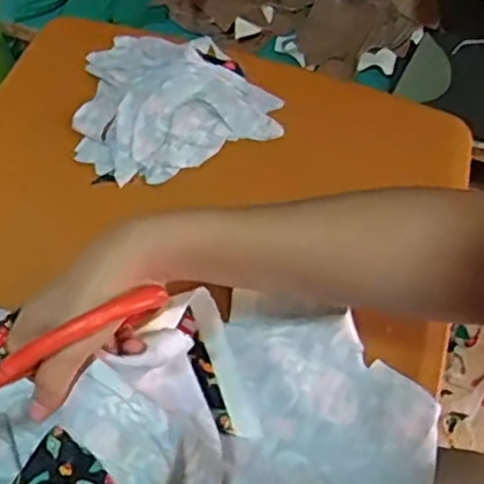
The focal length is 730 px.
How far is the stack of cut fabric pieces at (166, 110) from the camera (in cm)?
74.1
